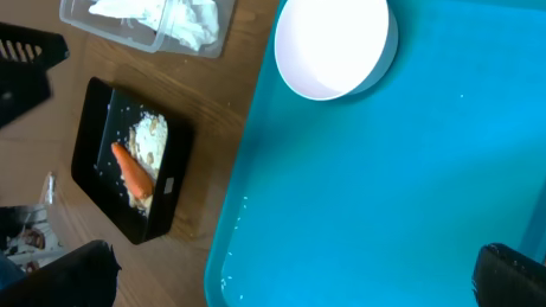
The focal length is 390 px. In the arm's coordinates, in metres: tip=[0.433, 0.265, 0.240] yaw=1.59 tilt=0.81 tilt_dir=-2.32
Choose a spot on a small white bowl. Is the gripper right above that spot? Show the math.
Small white bowl: at (336, 32)
Going straight down, the gripper lands at: (492, 196)
Offset right in the image ≈ -0.126 m
Offset up in the image ≈ 0.148 m
Image right, in the arm's axes = (cos(yaw), sin(yaw)) = (cos(1.59), sin(1.59)) = (-0.019, 1.000)
Image up, in the arm's axes = (-sin(yaw), cos(yaw)) = (-1.000, -0.019)
Move = offset right × image right + offset up × image up = -0.126 × (-0.019, 1.000) + 0.148 × (-1.000, -0.019) = (-0.146, -0.129) m
New position = tip + move = (0.433, 0.265) + (-0.146, -0.129) = (0.287, 0.136) m
Length of the move = √((-0.146)² + (-0.129)²) = 0.195 m
Lined up (within 0.02 m)? 0.195 ≥ 0.02, so no
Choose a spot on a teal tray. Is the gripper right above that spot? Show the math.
Teal tray: at (412, 171)
Going straight down, the gripper lands at: (492, 196)
Offset right in the image ≈ -0.061 m
Offset up in the image ≈ 0.018 m
Image right, in the arm's axes = (cos(yaw), sin(yaw)) = (cos(1.59), sin(1.59)) = (-0.019, 1.000)
Image up, in the arm's axes = (-sin(yaw), cos(yaw)) = (-1.000, -0.019)
Move = offset right × image right + offset up × image up = -0.061 × (-0.019, 1.000) + 0.018 × (-1.000, -0.019) = (-0.017, -0.061) m
New position = tip + move = (0.433, 0.265) + (-0.017, -0.061) = (0.416, 0.204) m
Length of the move = √((-0.017)² + (-0.061)²) = 0.063 m
Lined up (within 0.02 m)? 0.063 ≥ 0.02, so no
